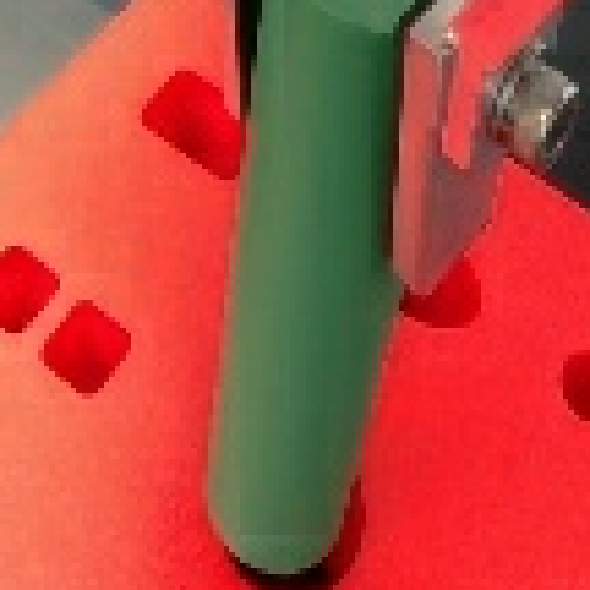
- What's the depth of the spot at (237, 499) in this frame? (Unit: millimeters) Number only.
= 179
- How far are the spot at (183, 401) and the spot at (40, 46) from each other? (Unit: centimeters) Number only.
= 17.8
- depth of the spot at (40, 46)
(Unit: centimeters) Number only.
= 34.8
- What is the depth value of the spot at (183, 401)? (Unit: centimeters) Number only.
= 21.7
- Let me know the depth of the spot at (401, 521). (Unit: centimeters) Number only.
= 20.7
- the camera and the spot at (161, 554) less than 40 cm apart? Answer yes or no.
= yes
